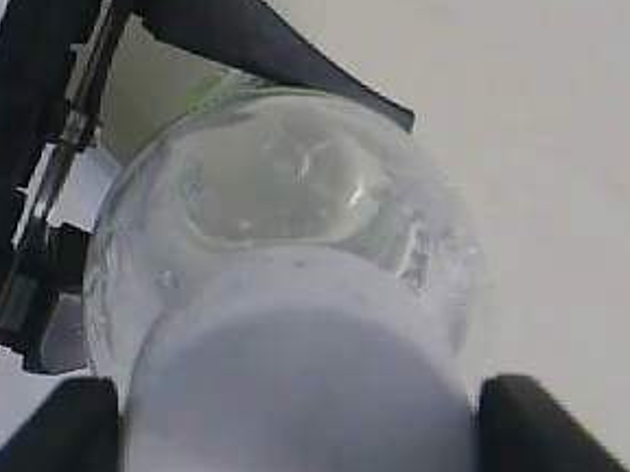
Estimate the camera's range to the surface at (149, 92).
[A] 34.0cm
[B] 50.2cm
[A] 34.0cm
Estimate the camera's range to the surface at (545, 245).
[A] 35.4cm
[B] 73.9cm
[A] 35.4cm
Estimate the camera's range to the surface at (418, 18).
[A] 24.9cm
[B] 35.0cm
[B] 35.0cm
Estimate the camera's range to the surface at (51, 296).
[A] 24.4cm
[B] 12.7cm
[A] 24.4cm
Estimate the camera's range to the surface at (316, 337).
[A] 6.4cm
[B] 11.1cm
[B] 11.1cm
